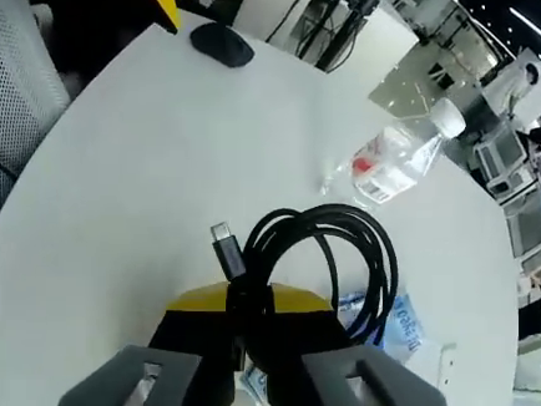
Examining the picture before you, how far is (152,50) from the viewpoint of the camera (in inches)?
10.99

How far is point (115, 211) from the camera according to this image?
192mm

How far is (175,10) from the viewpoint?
0.12 meters

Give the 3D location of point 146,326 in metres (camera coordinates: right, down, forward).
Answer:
(-0.091, 0.097, 0.169)

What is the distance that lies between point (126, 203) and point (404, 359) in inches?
13.34

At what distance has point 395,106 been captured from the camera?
2.37 m

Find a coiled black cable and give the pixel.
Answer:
(327, 265)

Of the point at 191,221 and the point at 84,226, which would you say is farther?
the point at 191,221

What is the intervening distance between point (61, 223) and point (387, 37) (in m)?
1.93

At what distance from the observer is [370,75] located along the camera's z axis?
1693 millimetres

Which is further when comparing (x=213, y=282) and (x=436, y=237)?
(x=436, y=237)

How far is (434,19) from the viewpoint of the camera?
3.75m

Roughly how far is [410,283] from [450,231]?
0.19m

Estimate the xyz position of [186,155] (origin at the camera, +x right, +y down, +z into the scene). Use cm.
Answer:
(-8.1, -4.6, 24.4)

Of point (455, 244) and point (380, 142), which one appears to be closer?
point (380, 142)

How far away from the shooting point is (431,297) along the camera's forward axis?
12.65 inches

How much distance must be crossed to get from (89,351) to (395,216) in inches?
15.18

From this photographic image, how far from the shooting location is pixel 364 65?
64.22 inches
